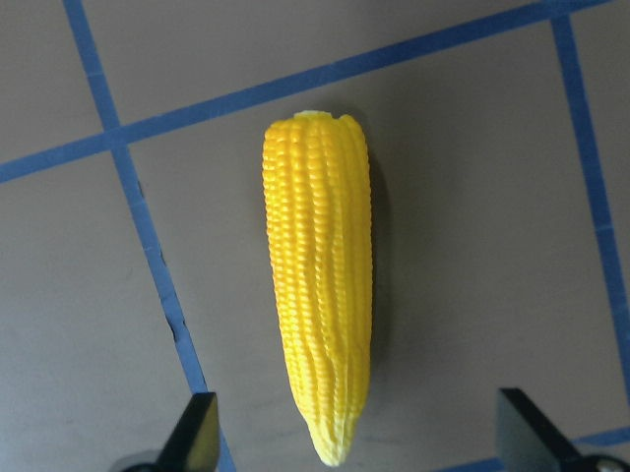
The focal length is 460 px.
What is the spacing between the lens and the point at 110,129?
9.55 inches

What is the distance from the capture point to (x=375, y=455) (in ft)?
0.871

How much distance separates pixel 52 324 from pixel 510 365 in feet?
0.855

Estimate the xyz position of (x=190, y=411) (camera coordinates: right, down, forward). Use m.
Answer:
(-0.037, 0.051, 0.132)

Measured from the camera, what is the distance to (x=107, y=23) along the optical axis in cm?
23.4

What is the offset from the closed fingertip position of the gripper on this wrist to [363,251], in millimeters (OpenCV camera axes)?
(9, -51, 53)

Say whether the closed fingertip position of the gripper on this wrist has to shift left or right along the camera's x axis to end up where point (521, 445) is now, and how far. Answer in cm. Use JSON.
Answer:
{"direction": "right", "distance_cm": 4.4}

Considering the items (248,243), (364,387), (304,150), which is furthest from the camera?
(248,243)

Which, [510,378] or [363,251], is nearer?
[363,251]

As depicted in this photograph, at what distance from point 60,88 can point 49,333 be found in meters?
0.138

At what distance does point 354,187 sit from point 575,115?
0.123m

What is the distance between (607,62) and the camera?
0.226 meters

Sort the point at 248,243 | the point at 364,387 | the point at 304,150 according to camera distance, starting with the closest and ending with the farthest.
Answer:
the point at 304,150, the point at 364,387, the point at 248,243

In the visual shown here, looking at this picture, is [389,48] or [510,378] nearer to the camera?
[389,48]

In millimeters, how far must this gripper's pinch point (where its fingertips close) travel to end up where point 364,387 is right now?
72

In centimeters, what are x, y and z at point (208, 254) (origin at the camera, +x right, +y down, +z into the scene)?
(-6.1, 1.0, 25.1)

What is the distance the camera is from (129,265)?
0.833 feet

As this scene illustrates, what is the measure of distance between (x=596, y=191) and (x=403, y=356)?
13.4cm

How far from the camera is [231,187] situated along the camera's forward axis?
0.245m

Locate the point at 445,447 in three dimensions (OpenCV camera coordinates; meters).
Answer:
(0.073, 0.123, 0.262)

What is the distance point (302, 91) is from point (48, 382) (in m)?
0.223

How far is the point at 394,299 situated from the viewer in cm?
25.1

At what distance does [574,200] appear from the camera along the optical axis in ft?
0.779

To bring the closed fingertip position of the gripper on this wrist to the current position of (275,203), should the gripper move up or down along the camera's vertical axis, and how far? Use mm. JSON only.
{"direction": "up", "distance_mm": 73}

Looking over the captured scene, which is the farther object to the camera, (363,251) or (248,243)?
(248,243)

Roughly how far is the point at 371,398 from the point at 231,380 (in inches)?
3.19

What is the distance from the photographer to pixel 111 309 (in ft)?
0.847
